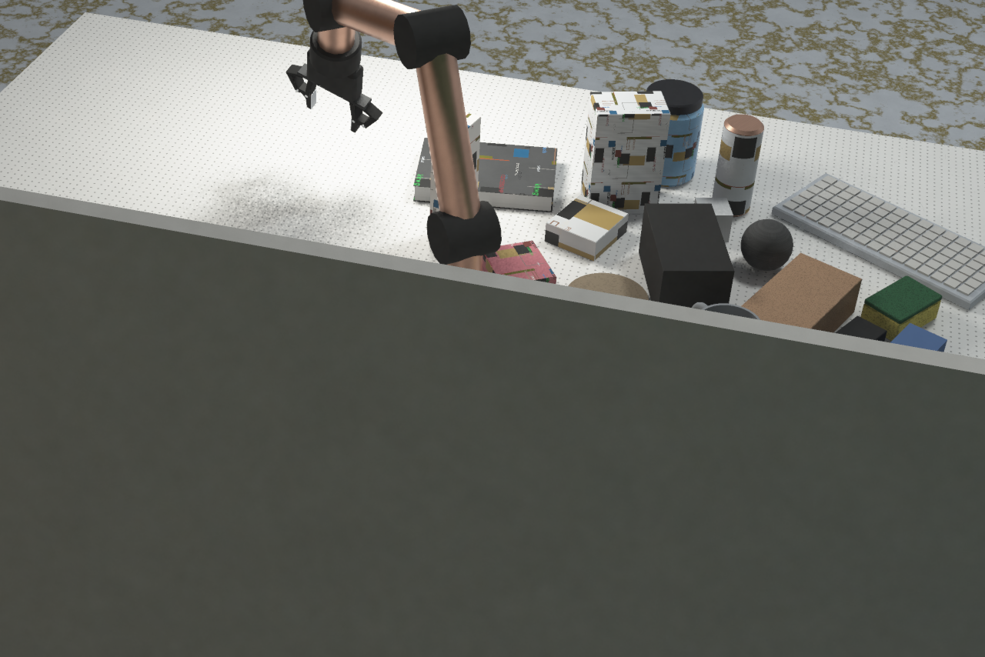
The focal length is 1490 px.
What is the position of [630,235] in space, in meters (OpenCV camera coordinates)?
(0.184, -0.124, 1.979)

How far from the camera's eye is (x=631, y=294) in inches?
73.48

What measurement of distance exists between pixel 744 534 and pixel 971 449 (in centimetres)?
21.8

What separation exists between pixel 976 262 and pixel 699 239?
38.4 centimetres

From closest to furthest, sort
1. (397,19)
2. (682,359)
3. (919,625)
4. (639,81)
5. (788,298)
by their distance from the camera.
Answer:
1. (682,359)
2. (919,625)
3. (397,19)
4. (788,298)
5. (639,81)

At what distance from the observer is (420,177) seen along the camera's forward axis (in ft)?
6.637

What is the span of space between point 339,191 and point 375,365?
75.6 cm

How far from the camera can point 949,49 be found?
410.0 centimetres

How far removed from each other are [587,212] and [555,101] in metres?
0.355

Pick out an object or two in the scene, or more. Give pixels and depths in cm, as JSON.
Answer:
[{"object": "keyboard", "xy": [889, 238], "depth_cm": 197.3}]

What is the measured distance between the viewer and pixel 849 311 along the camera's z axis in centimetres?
184.5

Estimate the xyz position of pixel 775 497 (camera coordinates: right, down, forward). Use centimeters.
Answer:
(24.6, 14.7, 129.7)

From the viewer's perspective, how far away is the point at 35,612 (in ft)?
5.405

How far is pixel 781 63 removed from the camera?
3989mm

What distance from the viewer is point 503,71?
3.883 meters

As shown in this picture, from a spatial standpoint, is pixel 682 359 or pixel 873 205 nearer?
pixel 682 359

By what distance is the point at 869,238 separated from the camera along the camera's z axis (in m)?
1.972

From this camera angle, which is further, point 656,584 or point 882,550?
point 656,584
